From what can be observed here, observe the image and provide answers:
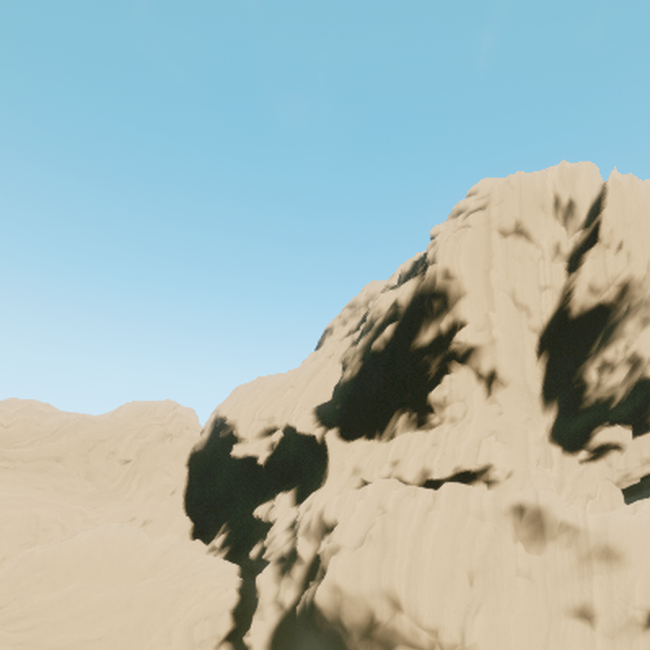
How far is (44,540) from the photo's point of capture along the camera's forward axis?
126ft

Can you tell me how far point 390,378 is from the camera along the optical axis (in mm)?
31601

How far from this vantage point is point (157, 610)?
30.2 metres

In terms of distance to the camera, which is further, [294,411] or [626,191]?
[294,411]

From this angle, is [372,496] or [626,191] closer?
[372,496]

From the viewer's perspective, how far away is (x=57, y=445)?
157 ft

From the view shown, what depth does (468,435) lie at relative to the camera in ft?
85.4

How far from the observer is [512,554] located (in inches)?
830

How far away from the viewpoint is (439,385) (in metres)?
28.5

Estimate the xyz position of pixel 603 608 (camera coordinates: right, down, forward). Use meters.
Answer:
(11.60, 11.80, 19.18)

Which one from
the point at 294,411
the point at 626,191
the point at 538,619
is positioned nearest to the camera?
the point at 538,619

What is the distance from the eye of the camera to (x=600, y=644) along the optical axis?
18.6m

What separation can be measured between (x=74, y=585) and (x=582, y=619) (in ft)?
92.5

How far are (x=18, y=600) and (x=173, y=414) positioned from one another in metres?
26.4

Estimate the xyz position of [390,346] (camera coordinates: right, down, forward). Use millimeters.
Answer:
(4075, 1418, 31624)

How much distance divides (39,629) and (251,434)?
65.3 ft

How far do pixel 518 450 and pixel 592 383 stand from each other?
874 cm

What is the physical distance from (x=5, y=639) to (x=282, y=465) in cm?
1840

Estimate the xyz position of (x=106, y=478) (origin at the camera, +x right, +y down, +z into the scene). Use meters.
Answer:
(-19.43, 14.08, 48.18)

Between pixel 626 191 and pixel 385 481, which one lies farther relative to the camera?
pixel 626 191

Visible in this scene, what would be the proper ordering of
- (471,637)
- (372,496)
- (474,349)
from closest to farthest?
(471,637) → (372,496) → (474,349)

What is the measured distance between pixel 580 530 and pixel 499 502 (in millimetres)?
3702

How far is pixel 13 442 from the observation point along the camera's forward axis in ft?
156
